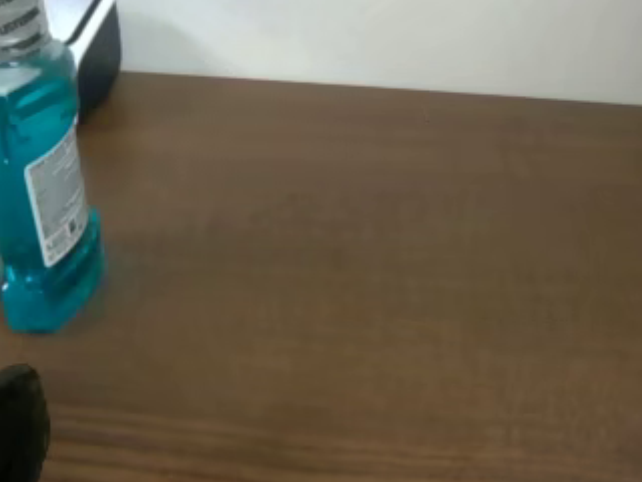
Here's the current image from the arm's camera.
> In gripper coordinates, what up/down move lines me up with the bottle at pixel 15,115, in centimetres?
It's 2.4 cm down in the gripper's frame.
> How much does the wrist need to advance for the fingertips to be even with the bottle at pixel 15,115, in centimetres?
Something like 18.4 cm.
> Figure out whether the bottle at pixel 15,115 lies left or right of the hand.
Left!
